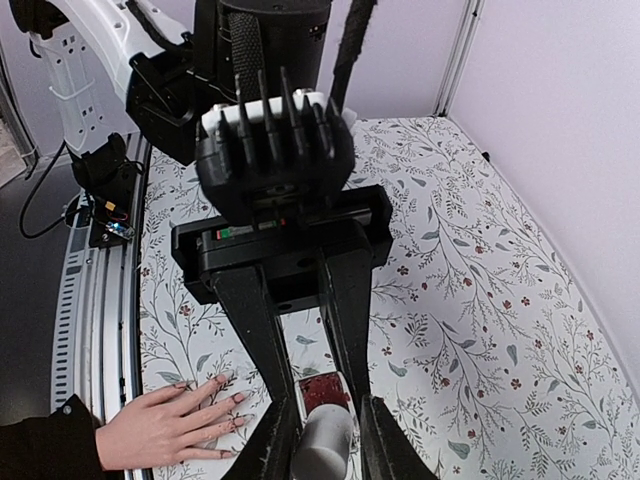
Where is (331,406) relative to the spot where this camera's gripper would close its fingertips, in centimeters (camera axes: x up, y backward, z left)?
(-0.8, -1.8, -0.2)

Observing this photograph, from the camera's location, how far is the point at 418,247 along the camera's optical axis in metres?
0.520

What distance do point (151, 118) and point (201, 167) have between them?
0.179 metres

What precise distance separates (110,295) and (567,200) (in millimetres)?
783

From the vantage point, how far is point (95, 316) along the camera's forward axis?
395mm

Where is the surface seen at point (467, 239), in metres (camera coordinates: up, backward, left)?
(-0.003, -0.540, -0.247)

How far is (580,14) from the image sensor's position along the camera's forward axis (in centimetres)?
37.8

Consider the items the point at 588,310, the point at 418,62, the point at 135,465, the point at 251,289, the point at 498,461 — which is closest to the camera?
the point at 251,289

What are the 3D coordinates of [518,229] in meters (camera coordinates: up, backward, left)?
(0.015, -0.568, -0.371)

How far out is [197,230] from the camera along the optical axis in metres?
0.139

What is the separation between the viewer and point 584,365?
0.400 m

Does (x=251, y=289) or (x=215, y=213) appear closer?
(x=251, y=289)

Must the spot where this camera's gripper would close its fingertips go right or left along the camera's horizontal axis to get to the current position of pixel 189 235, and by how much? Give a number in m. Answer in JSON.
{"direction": "left", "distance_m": 0.058}

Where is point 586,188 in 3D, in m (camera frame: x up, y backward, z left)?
(0.087, -0.474, -0.471)

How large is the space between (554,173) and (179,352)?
697 millimetres

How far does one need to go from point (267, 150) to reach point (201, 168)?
14 mm

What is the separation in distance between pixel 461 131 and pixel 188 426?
0.825 meters

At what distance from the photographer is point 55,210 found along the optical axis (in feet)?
1.649

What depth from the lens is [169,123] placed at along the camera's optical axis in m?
0.201

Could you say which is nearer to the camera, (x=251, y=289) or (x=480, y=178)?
(x=251, y=289)

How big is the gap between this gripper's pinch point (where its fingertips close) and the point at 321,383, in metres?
0.026

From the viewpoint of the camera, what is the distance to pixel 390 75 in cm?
73.6

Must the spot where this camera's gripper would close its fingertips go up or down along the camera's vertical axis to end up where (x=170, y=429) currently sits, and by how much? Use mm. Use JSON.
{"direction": "down", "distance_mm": 153}

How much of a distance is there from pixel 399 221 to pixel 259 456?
51.5 cm

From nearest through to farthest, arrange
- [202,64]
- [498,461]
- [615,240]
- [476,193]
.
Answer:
[202,64] → [498,461] → [615,240] → [476,193]

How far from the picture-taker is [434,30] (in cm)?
66.0
